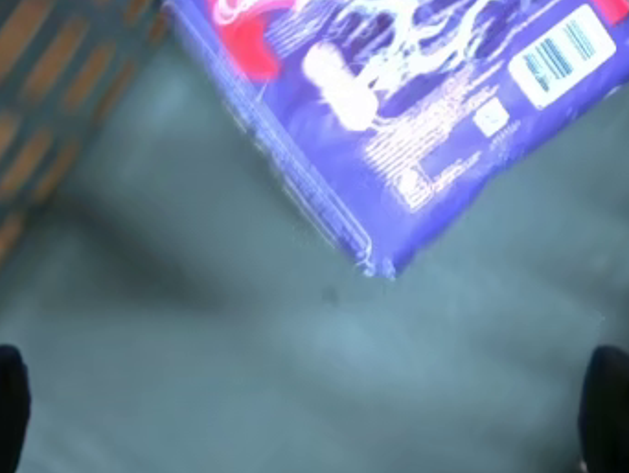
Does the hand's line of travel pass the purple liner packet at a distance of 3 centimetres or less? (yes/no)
no
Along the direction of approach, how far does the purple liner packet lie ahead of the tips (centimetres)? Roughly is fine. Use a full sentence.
The fingertips would come level with the purple liner packet after a forward move of 12 centimetres.
